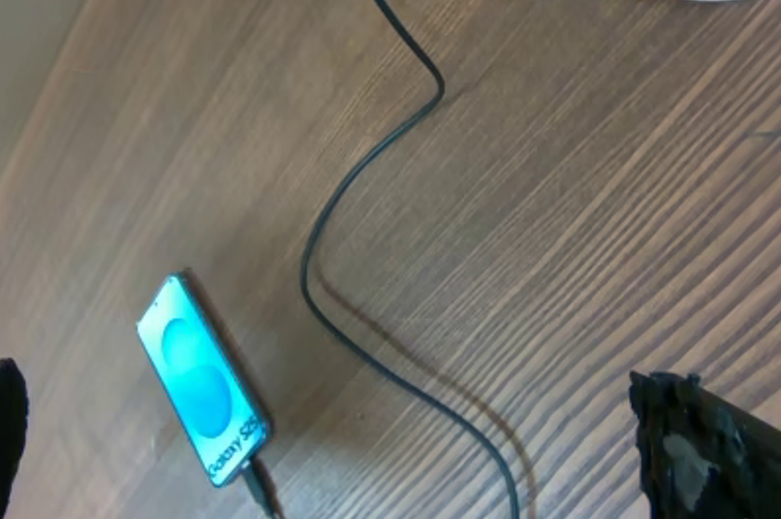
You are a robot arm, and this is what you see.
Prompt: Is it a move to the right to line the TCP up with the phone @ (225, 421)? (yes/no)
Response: No

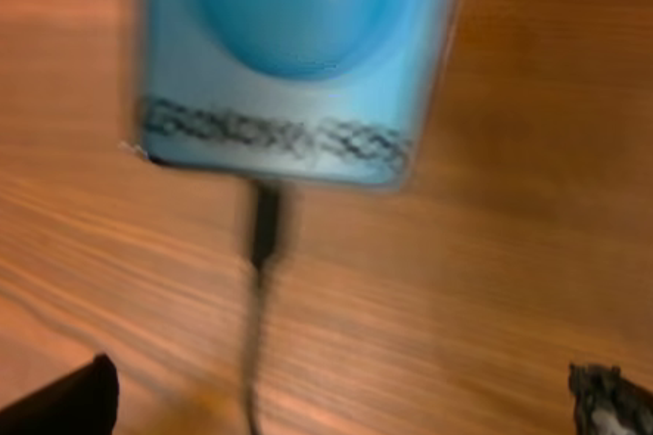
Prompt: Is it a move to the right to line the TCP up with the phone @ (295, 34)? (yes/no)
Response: No

